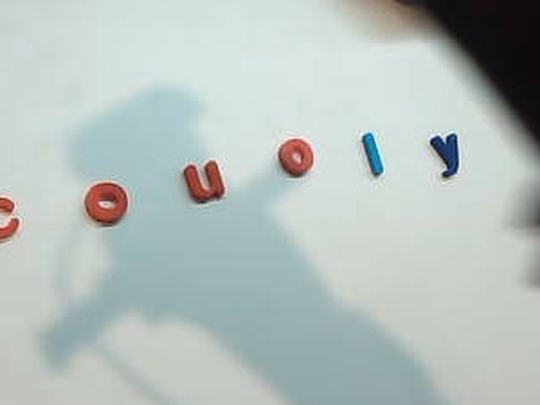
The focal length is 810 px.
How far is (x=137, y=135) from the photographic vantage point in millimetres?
519

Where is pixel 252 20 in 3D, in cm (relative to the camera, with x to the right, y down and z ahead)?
(-1.2, -13.2, 58.5)

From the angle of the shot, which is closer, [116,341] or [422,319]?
[116,341]

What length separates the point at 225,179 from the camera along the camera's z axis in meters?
0.53

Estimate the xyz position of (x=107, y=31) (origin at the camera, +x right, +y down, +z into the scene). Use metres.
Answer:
(-0.107, -0.113, 0.535)

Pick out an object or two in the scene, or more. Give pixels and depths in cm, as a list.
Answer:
- light-blue bar (373, 153): 58.3 cm

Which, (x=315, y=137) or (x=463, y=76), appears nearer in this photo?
(x=315, y=137)

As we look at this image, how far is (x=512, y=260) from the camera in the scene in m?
0.60

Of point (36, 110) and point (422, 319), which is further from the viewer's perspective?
point (422, 319)

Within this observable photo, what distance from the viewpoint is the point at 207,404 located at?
1.573 ft

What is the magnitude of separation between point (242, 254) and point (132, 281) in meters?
0.07

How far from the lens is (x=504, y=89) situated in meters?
0.20

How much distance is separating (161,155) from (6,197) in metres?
0.10

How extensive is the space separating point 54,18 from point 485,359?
36.6cm

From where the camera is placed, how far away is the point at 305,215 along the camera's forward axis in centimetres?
54.8

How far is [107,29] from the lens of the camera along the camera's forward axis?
536mm

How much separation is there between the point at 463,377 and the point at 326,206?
14.7 centimetres

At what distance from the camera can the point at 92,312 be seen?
0.47 metres
